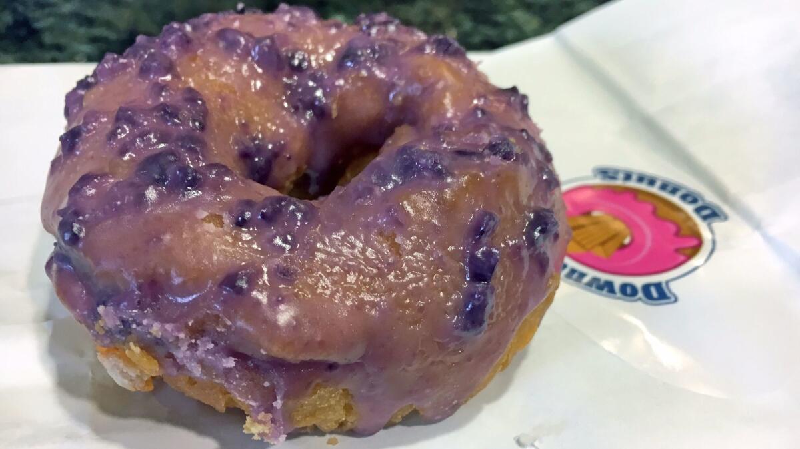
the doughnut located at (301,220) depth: 7.4 inches
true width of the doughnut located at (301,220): 3.5 inches
